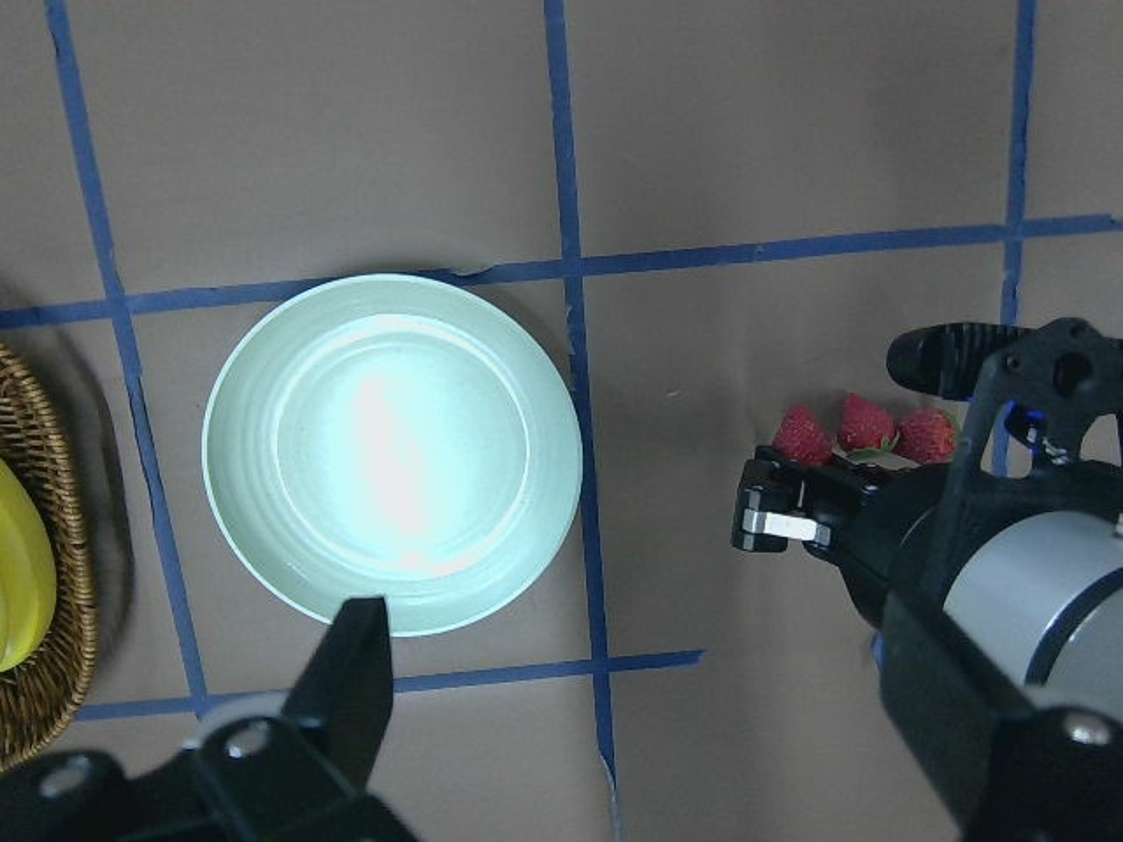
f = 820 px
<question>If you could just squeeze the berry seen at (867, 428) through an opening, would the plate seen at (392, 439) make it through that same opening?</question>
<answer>No</answer>
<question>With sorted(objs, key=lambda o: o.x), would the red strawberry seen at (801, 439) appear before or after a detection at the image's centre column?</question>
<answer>After</answer>
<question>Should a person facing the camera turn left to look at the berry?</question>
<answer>Yes</answer>
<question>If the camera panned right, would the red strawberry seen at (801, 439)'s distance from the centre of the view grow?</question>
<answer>No</answer>
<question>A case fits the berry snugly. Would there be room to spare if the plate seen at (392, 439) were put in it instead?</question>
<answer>No</answer>
